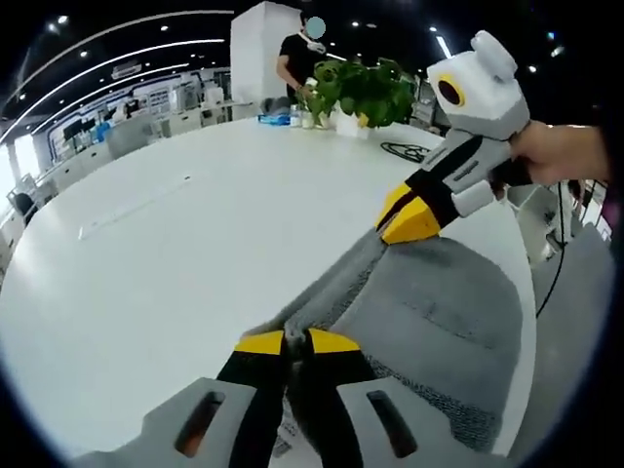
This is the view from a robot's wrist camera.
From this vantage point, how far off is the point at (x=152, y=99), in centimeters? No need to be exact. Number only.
358
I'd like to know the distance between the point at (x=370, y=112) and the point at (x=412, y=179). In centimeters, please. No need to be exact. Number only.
44
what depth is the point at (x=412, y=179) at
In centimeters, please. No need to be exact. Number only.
16
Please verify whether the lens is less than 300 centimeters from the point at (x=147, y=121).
yes
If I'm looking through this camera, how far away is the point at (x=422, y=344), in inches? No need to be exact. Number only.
4
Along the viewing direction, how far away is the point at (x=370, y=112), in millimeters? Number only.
478
